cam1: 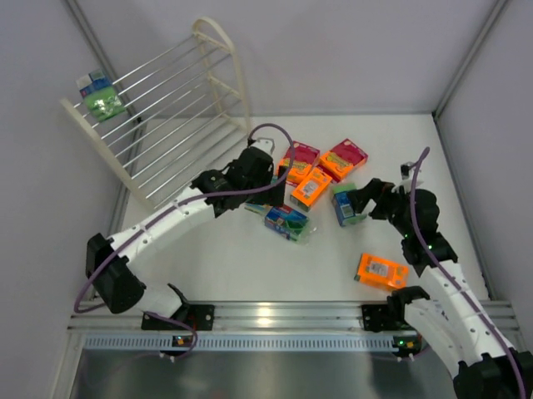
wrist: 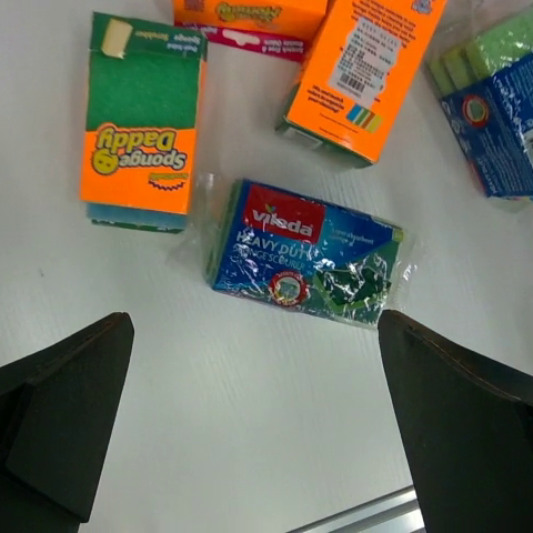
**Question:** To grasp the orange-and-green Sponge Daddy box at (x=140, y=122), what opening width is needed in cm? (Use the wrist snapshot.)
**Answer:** 6.9 cm

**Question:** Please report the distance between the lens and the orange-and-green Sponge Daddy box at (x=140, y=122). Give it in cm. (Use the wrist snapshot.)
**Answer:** 27.2 cm

